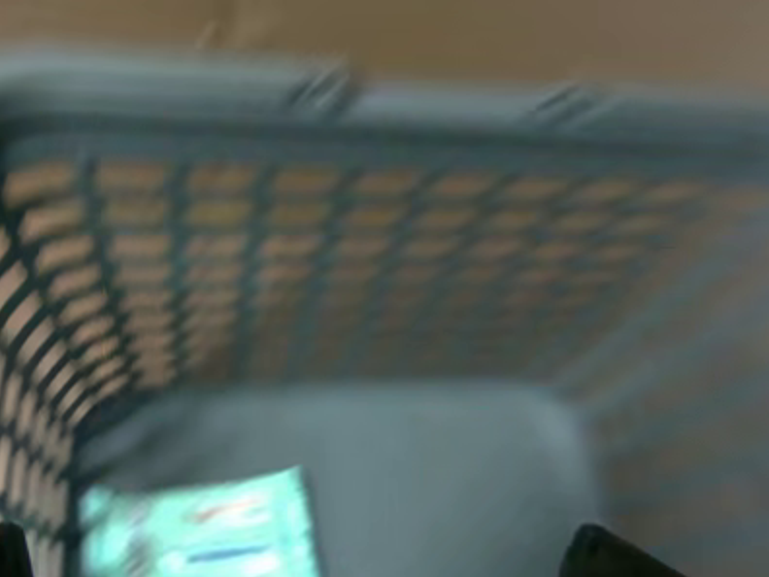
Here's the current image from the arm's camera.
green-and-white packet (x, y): 200,550
